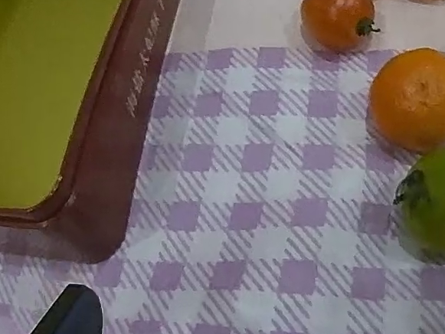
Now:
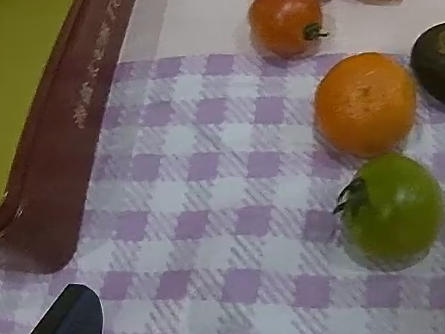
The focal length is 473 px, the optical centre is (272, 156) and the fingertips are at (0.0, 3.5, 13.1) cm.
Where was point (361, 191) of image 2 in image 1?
[419, 184]
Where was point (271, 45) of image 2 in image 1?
[323, 39]
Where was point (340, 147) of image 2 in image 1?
[393, 141]
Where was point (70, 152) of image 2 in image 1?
[121, 141]
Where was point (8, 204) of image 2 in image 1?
[61, 190]
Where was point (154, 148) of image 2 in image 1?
[205, 138]
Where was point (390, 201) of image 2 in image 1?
out of view
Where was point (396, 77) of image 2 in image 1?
out of view
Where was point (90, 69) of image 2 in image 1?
[141, 58]
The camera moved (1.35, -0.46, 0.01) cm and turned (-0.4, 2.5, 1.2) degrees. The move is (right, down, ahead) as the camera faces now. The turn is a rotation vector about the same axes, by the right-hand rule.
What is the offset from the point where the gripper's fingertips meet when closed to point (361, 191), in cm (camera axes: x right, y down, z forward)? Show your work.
Match in image 1: (419, 184)
Lens distortion: too large to triangulate
Depth ≈ 15.2 cm
Right of the camera = (x - centre x) * depth / focal length = (361 - 272) * 15.2 / 473 = 2.9 cm
Down from the camera = (y - centre y) * depth / focal length = (191 - 156) * 15.2 / 473 = 1.1 cm
Offset = (right, down, depth) - fingertips = (2.9, 1.1, 15.2) - (0.0, 3.5, 13.1) = (2.9, -2.4, 2.1) cm
Between the fingers? no
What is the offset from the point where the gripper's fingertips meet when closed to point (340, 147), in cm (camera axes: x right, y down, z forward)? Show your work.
Match in image 1: (393, 141)
Lens distortion: too large to triangulate
Depth ≈ 17.7 cm
Right of the camera = (x - centre x) * depth / focal length = (340 - 272) * 17.7 / 473 = 2.5 cm
Down from the camera = (y - centre y) * depth / focal length = (147 - 156) * 17.7 / 473 = -0.3 cm
Offset = (right, down, depth) - fingertips = (2.5, -0.3, 17.7) - (0.0, 3.5, 13.1) = (2.5, -3.8, 4.6) cm
Between the fingers? no
